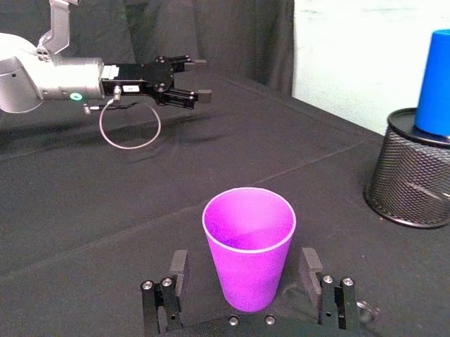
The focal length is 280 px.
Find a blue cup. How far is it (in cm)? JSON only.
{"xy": [433, 109], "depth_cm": 24.0}
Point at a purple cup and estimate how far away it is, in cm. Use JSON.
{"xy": [249, 221], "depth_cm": 22.3}
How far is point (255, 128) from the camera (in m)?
0.50
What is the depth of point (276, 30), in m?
0.91
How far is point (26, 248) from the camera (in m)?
0.28
